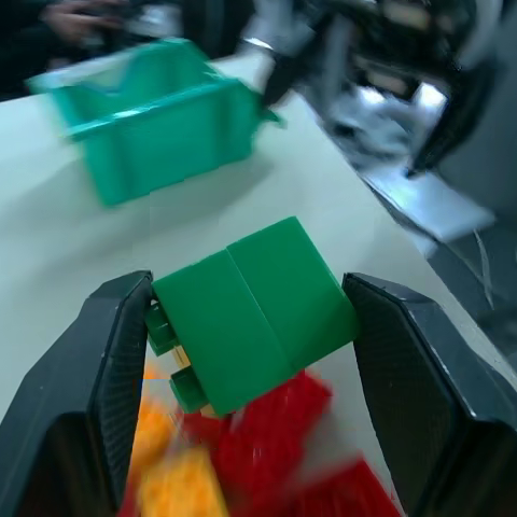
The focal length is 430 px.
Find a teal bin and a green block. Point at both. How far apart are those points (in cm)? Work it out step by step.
Teal bin: pixel (155, 119), depth ~ 32.0 cm
Green block: pixel (252, 312), depth ~ 9.6 cm
Gap in the image plane ~ 13.1 cm
Depth gap = 32.0 - 9.6 = 22.4 cm
Distance = sqrt(gap in the image plane**2 + depth gap**2) = sqrt(13.1**2 + 22.4**2) = 25.9 cm
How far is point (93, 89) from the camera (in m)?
0.412
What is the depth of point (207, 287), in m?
0.097
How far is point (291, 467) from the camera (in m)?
0.179
